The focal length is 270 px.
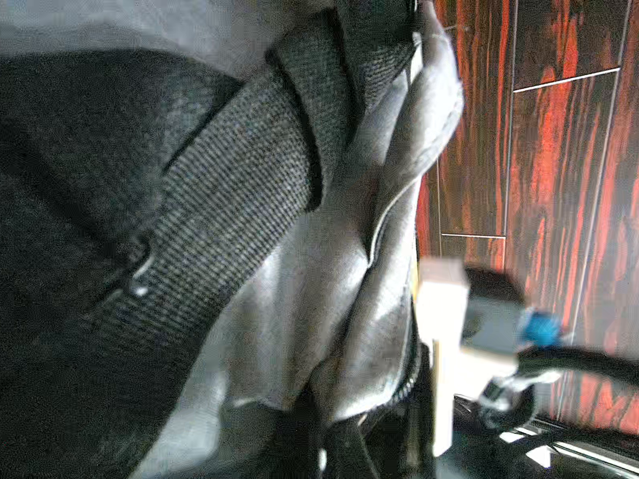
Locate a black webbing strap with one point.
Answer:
[239,186]

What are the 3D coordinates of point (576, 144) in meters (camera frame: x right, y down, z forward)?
(0.386, -0.134, 0.416)

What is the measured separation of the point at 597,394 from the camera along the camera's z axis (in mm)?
541

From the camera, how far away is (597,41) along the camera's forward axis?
0.371m

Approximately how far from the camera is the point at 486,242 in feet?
1.753

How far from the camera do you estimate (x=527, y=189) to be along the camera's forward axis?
1.532 ft

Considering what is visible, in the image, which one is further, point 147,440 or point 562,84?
point 562,84

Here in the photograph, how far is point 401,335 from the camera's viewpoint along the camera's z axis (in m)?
0.099

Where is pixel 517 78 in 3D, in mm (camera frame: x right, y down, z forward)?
(304, -232, 422)

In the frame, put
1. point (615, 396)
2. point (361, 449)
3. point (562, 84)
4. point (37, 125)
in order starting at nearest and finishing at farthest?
point (37, 125) → point (361, 449) → point (562, 84) → point (615, 396)

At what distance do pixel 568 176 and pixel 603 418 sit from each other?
18.59 inches

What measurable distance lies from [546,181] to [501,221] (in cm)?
8.7

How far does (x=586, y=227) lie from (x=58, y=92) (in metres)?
0.621

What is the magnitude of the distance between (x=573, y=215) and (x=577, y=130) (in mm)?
125

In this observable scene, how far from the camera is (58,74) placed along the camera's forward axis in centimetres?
4.9

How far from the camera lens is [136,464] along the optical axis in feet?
0.236

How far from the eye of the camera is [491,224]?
516 mm

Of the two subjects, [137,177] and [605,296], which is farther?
[605,296]
